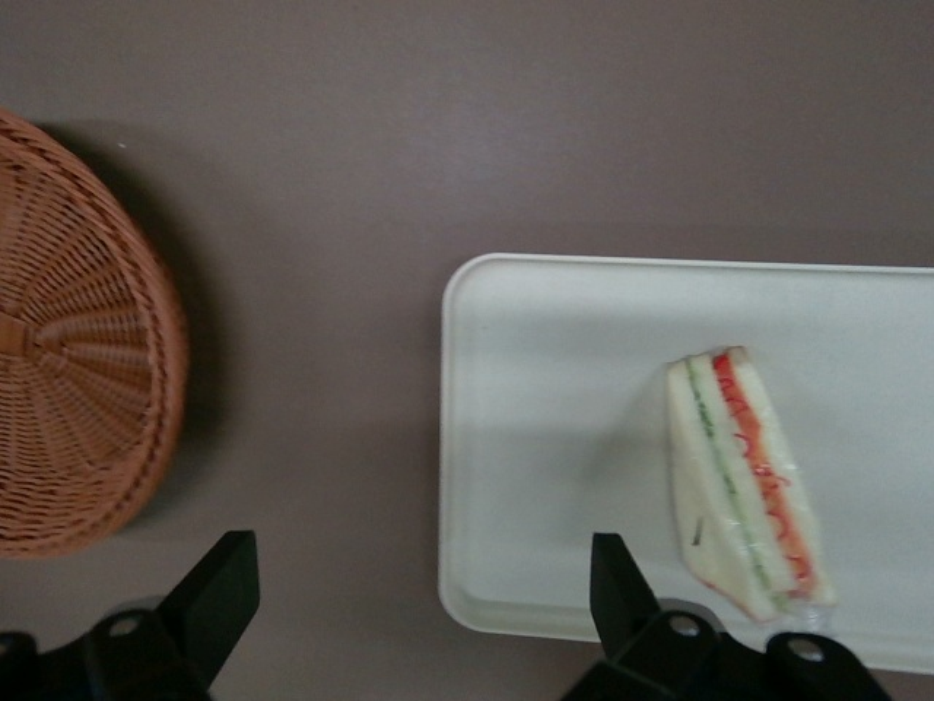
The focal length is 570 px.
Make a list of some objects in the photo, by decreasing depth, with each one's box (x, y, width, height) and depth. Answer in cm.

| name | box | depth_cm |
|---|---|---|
| brown wicker basket | [0, 110, 187, 448] | 37.8 |
| white tray | [439, 254, 495, 419] | 36.8 |
| wrapped sandwich | [667, 348, 169, 274] | 28.9 |

